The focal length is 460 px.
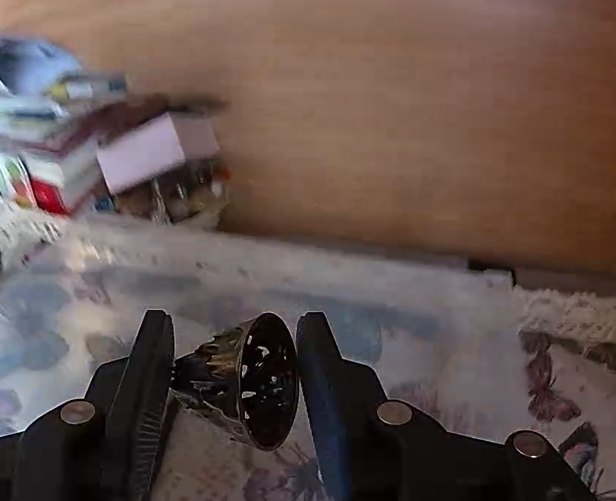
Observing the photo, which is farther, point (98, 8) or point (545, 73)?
point (98, 8)

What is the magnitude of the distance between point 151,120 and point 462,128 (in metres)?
0.23

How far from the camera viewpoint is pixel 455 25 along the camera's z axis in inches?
11.04

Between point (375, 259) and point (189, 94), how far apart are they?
199 millimetres

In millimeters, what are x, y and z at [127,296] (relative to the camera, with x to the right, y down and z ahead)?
(-127, 34, 307)

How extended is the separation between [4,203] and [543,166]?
42.3 cm

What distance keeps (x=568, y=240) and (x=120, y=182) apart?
370 millimetres

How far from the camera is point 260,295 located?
0.32 metres

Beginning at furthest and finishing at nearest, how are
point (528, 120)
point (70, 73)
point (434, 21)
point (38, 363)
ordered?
point (70, 73)
point (528, 120)
point (434, 21)
point (38, 363)

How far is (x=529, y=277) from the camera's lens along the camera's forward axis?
0.33 metres

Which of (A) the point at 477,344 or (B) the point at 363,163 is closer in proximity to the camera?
(A) the point at 477,344

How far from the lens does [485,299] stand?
316 mm

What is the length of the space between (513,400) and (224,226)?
0.924ft

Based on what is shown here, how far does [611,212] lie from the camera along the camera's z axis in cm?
32.5

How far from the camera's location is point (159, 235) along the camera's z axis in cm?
30.7

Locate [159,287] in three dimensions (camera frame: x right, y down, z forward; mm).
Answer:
(-107, 27, 318)

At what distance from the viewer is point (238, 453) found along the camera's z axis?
0.724ft

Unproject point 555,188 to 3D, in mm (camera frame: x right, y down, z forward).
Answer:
(202, -45, 329)

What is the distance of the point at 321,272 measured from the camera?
332mm

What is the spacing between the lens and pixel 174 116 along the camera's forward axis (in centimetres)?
30.6

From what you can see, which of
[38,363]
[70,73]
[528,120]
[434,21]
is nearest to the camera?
[38,363]

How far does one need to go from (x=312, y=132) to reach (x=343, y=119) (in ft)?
0.09

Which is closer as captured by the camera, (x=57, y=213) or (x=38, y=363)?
(x=38, y=363)
